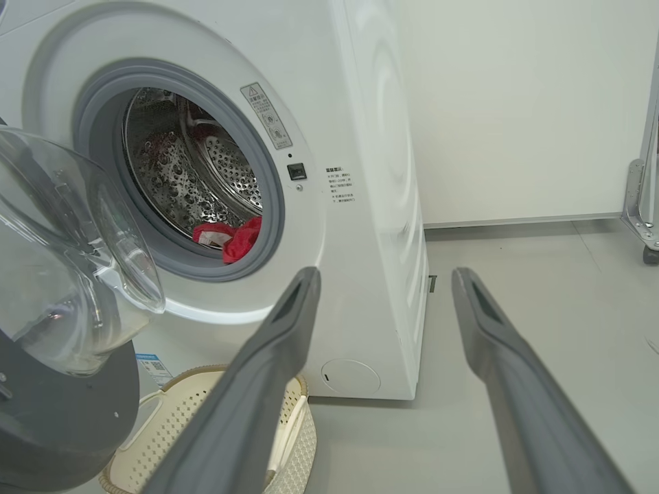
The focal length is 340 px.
From the lens, point (635, 264) is about 79 centimetres away.
From point (535, 31) to point (598, 189) it is 45 centimetres.
Comparing point (535, 31) with point (111, 46), the object at greater depth is point (535, 31).
The photo places point (47, 291) at a depth of 32 centimetres.
From point (580, 379) to point (47, 291) it is 79 centimetres.
Seen from the camera, point (598, 189) lies at a depth of 87 centimetres.
As far as I can tell, point (580, 379) is 56 centimetres from the camera.
Point (217, 312) has a depth from the camera of 63 centimetres.
